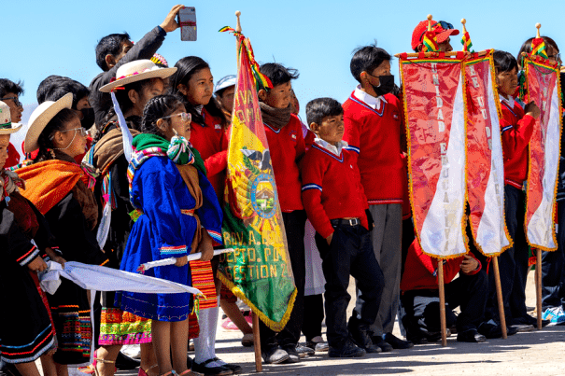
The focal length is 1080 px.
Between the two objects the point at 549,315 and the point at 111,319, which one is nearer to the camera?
the point at 111,319

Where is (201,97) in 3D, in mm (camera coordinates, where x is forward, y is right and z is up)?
(6626, -500, 558)

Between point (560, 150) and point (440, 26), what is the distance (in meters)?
1.57

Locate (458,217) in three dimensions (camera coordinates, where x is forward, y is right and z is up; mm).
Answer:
(7677, 1232, -209)

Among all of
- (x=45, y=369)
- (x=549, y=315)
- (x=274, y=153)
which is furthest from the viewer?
(x=549, y=315)

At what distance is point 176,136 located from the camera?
608 cm

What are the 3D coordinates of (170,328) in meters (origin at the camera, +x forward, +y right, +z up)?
(6.10, -0.63, -0.80)

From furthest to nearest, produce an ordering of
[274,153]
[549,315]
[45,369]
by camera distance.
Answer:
[549,315] > [274,153] > [45,369]

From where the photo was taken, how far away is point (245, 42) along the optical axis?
267 inches

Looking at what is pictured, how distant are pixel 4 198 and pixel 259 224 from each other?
1.78 m

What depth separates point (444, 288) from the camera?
25.4 ft

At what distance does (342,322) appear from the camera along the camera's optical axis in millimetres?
7168

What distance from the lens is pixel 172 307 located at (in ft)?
19.6

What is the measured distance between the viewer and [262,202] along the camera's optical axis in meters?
6.64

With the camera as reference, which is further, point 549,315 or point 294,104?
point 549,315

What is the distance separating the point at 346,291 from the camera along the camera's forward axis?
7202 mm

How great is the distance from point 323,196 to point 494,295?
197 centimetres

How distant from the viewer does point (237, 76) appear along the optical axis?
6.75 metres

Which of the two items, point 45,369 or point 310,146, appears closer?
point 45,369

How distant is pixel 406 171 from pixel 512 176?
3.32 feet

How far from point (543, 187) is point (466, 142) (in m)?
0.86

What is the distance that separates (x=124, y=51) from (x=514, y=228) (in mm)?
3180

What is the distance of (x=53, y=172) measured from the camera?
5.74 meters
